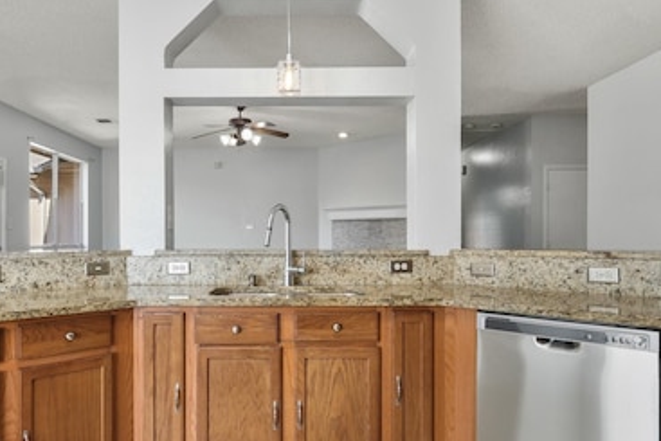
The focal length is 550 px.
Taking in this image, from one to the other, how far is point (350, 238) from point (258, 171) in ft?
6.08

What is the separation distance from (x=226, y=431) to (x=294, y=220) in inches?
268

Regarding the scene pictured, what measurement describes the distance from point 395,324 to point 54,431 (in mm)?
1371

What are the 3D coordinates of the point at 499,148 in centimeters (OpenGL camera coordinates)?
(238, 101, -809)

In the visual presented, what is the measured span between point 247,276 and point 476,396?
121 cm

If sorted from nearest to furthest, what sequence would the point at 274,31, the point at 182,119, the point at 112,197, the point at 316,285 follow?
the point at 316,285
the point at 274,31
the point at 182,119
the point at 112,197

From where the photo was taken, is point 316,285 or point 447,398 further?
point 316,285

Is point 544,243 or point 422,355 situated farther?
point 544,243

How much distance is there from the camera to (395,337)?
227 centimetres

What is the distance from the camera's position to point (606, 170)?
18.0 feet

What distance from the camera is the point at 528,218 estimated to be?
23.3 feet

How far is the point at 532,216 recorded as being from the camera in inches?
276

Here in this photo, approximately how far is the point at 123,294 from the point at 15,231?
472cm

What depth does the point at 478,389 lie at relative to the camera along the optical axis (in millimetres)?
2146

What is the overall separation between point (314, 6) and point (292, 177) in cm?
608

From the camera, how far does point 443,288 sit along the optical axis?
261 centimetres

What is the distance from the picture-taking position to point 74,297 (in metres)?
2.16

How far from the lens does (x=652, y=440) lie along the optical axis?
5.77ft

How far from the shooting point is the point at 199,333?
7.29 feet

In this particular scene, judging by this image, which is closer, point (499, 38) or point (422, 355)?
point (422, 355)

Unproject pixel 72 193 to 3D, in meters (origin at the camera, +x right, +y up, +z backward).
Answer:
(-4.05, 0.42, -8.32)

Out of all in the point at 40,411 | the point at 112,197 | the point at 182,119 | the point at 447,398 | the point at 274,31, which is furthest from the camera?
the point at 112,197

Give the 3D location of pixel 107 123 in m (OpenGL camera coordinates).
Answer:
(-2.94, 1.27, -7.03)
